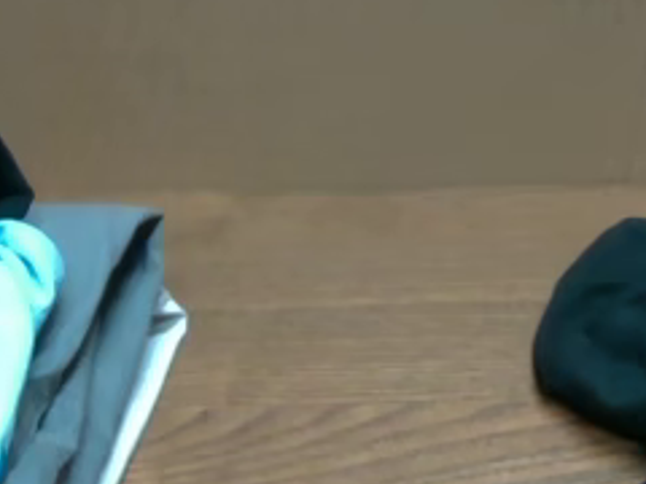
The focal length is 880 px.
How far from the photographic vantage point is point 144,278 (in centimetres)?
42.4

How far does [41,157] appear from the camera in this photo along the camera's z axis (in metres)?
0.61

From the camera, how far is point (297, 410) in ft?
1.31

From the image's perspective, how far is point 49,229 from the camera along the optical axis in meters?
0.39

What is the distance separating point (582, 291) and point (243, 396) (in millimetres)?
192

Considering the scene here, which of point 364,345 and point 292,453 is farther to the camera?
point 364,345

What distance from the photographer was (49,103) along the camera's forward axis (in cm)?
59.6

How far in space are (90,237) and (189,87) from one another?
22.2cm

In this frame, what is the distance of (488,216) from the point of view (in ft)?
1.91

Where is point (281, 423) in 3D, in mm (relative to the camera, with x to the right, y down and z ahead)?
(-18, 82, 391)

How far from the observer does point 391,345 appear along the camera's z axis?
446mm

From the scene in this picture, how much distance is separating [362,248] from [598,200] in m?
0.18

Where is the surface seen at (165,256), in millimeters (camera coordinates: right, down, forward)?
(-94, 10, 539)

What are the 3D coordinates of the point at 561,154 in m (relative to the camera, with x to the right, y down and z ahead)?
(0.167, -0.060, 0.611)

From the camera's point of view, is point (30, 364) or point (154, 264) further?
point (154, 264)

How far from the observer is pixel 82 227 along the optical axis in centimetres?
39.9

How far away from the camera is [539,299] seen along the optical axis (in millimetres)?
481

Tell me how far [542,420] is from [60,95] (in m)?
0.38

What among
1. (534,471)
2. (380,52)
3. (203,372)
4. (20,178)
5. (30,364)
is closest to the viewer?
(30,364)

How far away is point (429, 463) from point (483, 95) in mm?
305

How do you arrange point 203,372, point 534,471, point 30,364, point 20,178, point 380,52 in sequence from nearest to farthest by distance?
point 30,364 < point 534,471 < point 20,178 < point 203,372 < point 380,52

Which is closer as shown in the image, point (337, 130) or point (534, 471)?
point (534, 471)

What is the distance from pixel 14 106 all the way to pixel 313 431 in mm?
335
